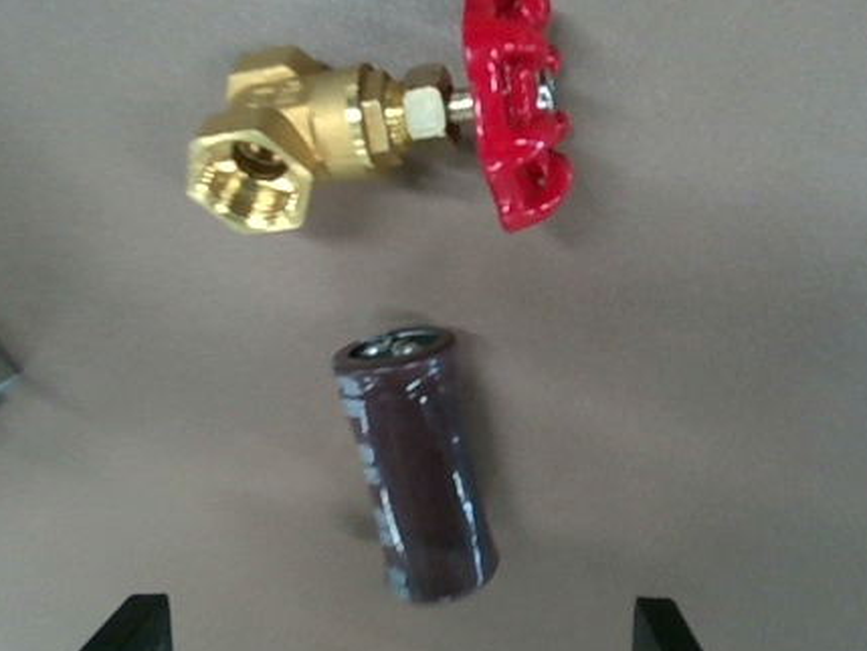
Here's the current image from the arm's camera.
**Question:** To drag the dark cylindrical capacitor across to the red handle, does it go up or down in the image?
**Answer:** Up

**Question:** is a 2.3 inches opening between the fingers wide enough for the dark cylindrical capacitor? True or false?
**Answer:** True

